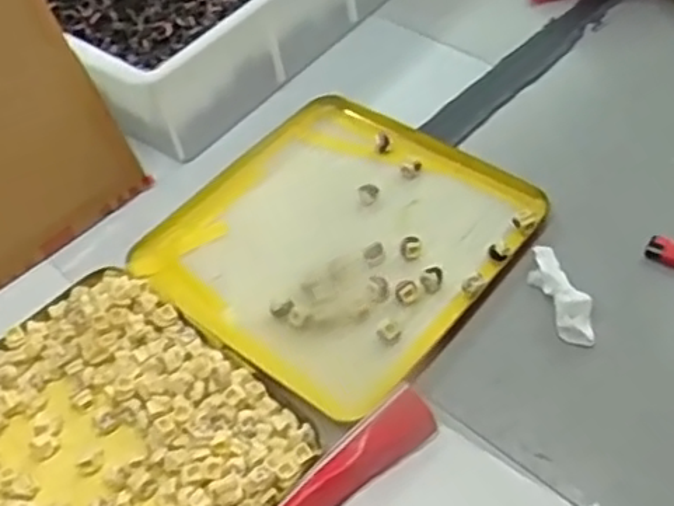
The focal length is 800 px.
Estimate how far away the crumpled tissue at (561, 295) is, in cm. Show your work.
Opposite edges: (534, 245), (592, 346)
Real size ≈ 8.0 cm
Apparent size = √((592 − 534)² + (346 − 245)²) = 116 px
Depth = focal length × real size / apparent size = 800 × 8.0 / 116 = 55.2 cm
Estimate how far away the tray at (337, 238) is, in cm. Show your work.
Opposite edges: (434, 137), (239, 357)
Real size ≈ 22.6 cm
Apparent size = √((434 − 239)² + (357 − 137)²) = 294 px
Depth = focal length × real size / apparent size = 800 × 22.6 / 294 = 61.5 cm
